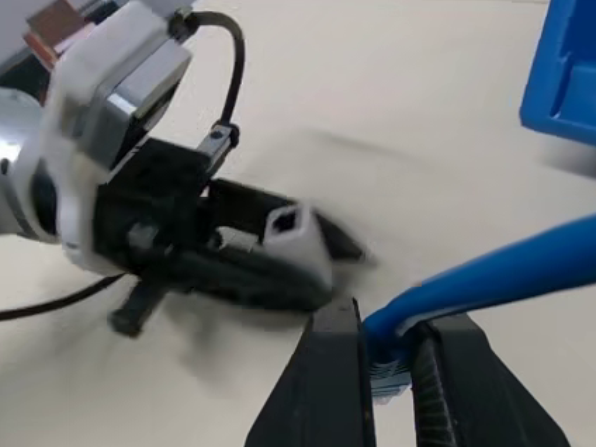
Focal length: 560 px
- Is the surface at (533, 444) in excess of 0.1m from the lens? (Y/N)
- N.
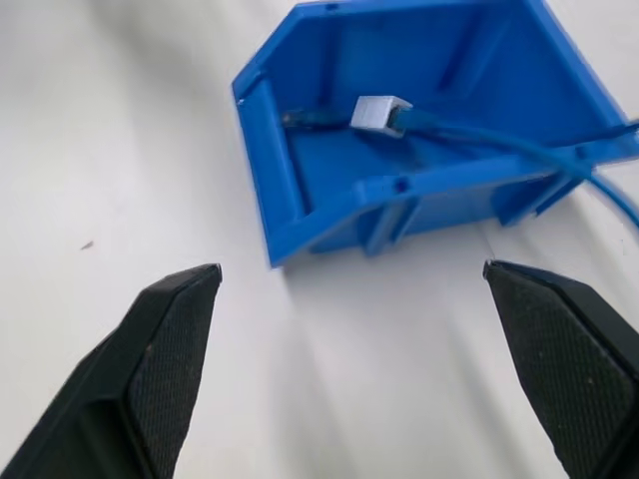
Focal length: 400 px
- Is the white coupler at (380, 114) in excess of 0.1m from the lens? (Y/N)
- Y.
